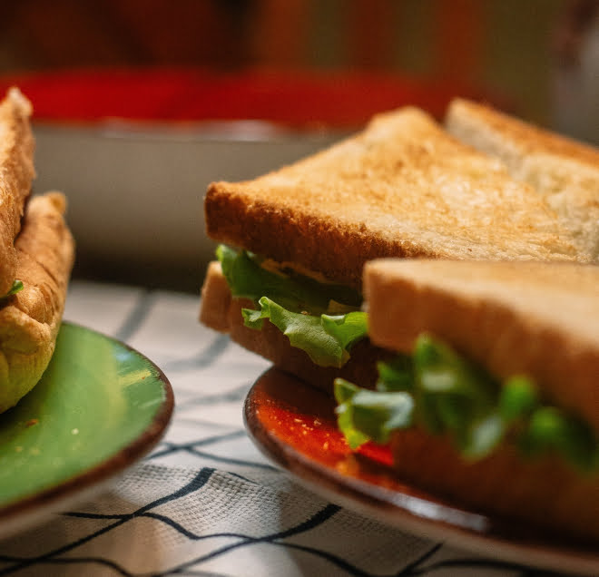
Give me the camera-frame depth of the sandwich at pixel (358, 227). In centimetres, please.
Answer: Approx. 32.5 cm
